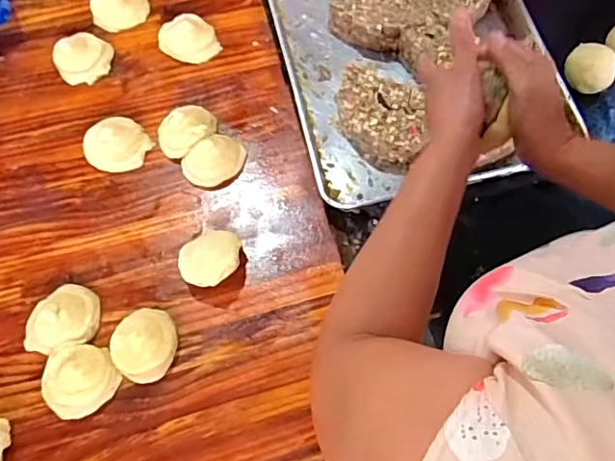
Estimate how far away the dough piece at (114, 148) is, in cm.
74.1
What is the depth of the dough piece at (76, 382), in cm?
61.5
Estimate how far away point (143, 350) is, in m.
0.62
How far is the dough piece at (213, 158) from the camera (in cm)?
74.0
